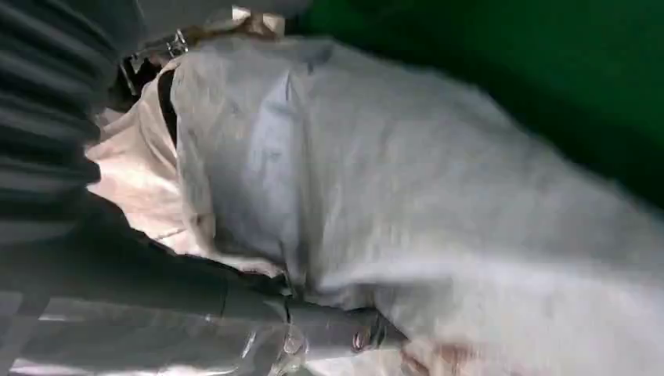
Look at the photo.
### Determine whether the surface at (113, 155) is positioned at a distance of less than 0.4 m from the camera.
No.

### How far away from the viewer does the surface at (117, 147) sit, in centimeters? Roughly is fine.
Its depth is about 71 cm.

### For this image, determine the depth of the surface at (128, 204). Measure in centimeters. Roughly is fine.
About 73 cm from the camera.

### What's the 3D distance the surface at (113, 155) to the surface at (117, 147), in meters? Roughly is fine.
0.02 m or so.

